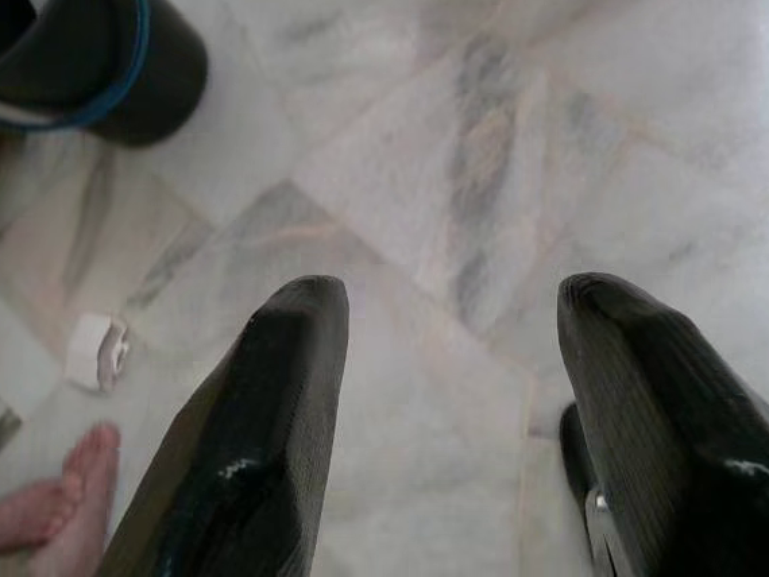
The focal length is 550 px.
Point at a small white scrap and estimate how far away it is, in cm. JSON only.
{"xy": [99, 347], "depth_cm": 78.4}
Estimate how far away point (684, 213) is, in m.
0.62
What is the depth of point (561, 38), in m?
0.70
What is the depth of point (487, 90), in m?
0.71
